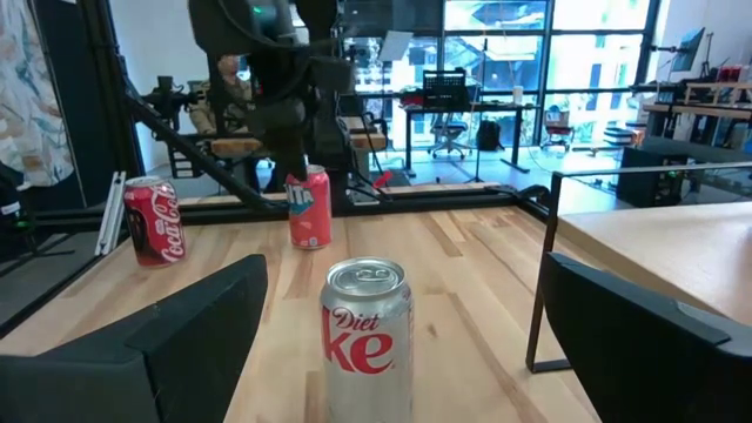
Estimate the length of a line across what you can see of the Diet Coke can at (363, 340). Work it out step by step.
Actual size ≈ 5.8 cm
Opposite edges: (322, 340), (411, 340)
Apparent size = 411 − 322 = 89 px
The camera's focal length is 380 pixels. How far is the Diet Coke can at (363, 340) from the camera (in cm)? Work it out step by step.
Depth = focal length × actual size / apparent size = 380 × 5.8 / 89 = 24.8 cm
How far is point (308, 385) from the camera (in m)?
0.330
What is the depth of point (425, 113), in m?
3.415
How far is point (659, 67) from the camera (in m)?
3.595
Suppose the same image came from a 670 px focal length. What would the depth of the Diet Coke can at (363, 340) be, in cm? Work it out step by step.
Depth = focal length × actual size / apparent size = 670 × 5.8 / 89 = 43.7 cm
